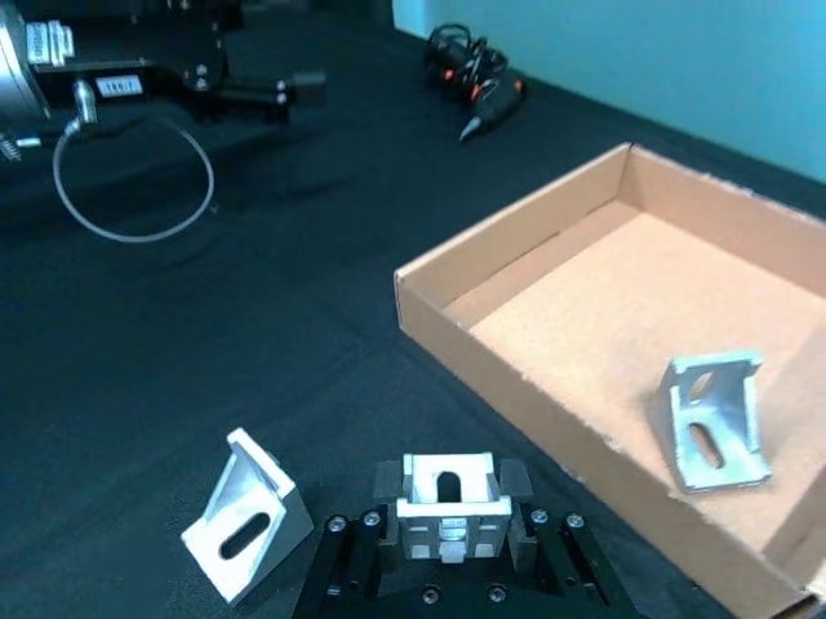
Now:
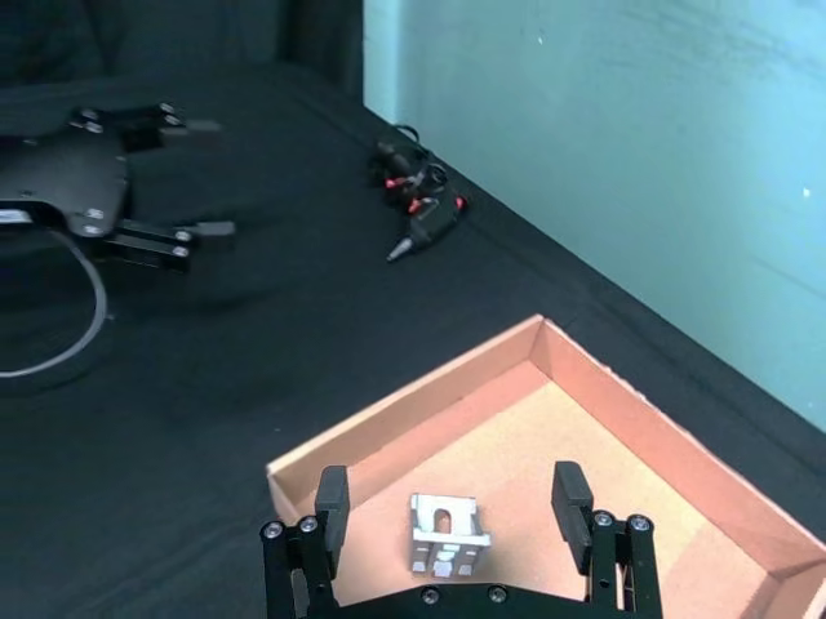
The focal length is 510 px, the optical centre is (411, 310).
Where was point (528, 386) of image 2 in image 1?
[622, 219]
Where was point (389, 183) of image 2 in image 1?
[447, 75]
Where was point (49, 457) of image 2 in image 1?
[187, 313]
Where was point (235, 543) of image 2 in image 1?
[371, 358]
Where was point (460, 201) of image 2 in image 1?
[519, 84]
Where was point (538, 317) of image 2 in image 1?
[625, 146]
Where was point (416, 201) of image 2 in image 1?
[477, 87]
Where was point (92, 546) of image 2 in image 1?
[242, 370]
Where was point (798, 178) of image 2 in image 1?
out of view
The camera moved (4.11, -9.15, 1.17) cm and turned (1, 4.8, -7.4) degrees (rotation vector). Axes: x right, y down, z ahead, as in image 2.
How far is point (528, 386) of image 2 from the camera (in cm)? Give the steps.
Same point in image 1: (622, 219)
Lens distortion: small
Corrected for the turn = (622, 219) rotated by (-1, -4.8, 7.4) degrees = (582, 255)
Parallax in y = 255 - 386 = -131 px
Pixels from centre = 255 - 310 = -55 px
Depth = (focal length * move down - pixels from centre * move ahead) / parallax = (510 * (-9.15) - (-55) * 1.17) / (-131) = (-4666.5 - (-64.35)) / (-131) = -4602.15 / (-131) = 35.1 cm
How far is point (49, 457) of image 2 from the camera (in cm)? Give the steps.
Same point in image 1: (187, 313)
Lens distortion: small
Corrected for the turn = (187, 313) rotated by (-1, -4.8, 7.4) degrees = (135, 289)
Parallax in y = 289 - 457 = -168 px
Pixels from centre = 289 - 310 = -21 px
Depth = (focal length * move down - pixels from centre * move ahead) / parallax = (510 * (-9.15) - (-21) * 1.17) / (-168) = (-4666.5 - (-24.57)) / (-168) = -4641.93 / (-168) = 27.6 cm
